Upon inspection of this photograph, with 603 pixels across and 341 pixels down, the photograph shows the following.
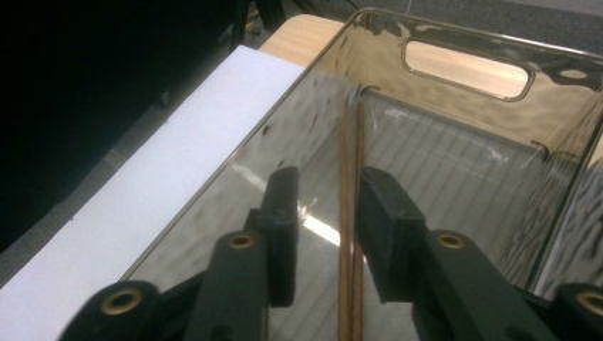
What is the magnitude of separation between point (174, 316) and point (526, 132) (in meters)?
0.248

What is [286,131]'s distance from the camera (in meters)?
0.213

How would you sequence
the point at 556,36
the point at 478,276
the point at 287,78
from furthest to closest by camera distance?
1. the point at 556,36
2. the point at 287,78
3. the point at 478,276

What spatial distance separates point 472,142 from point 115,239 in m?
0.300

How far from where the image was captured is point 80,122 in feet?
2.484

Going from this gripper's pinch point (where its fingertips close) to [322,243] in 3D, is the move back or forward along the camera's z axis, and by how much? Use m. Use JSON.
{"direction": "forward", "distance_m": 0.106}

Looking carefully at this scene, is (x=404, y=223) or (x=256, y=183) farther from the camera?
(x=256, y=183)

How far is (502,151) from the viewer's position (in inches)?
8.79

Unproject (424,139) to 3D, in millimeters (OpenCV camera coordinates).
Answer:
(97, -24, 243)

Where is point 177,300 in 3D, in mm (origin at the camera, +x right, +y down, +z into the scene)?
(-26, 28, 66)

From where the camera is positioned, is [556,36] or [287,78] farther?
[556,36]

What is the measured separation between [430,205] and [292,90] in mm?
123

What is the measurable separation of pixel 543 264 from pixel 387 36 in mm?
185

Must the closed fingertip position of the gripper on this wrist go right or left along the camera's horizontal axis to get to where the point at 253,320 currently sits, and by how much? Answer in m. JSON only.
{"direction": "left", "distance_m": 0.017}

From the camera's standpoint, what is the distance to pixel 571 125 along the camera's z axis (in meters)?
0.189

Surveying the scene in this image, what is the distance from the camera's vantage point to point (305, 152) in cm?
24.8

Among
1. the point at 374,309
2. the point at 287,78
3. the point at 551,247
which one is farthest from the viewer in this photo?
the point at 287,78

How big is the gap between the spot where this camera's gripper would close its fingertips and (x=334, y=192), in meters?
0.125

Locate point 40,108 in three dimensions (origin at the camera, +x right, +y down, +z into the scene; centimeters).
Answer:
(-56.5, -13.4, 66.5)

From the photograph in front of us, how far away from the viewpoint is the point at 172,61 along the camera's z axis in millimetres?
958

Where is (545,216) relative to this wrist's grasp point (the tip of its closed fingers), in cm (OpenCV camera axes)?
(10.3, 1.5, 2.8)

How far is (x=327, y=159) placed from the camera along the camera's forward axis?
25.3 centimetres

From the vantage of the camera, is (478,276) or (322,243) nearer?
(478,276)

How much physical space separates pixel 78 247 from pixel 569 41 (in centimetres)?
149.1

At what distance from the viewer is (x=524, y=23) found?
115.4 cm

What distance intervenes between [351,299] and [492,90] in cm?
17.0

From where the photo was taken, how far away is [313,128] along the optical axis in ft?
0.795
